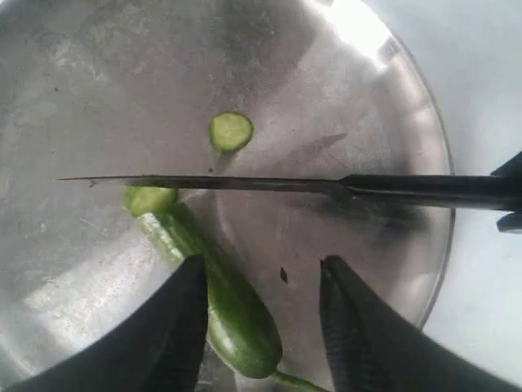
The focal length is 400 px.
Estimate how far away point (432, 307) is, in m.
0.212
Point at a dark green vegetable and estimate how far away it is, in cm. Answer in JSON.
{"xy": [233, 306], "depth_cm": 17.3}
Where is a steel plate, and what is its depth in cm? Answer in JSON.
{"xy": [383, 90], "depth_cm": 22.9}
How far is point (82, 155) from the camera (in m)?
0.200
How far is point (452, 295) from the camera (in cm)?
23.3
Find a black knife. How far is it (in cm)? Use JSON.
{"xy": [221, 183], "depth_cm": 20.9}
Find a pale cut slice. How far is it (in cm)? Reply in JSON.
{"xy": [231, 130], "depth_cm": 21.0}
